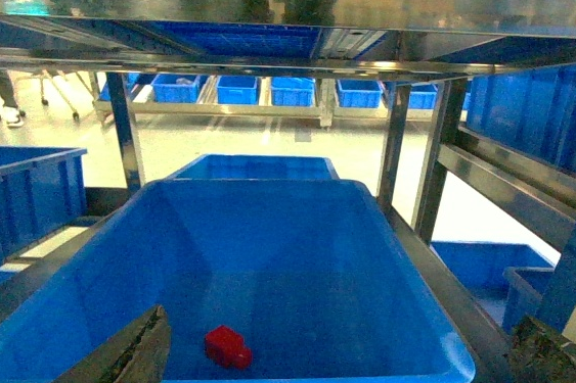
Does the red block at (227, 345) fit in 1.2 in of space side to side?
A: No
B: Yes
A: No
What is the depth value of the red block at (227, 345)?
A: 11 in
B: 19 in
B: 19 in
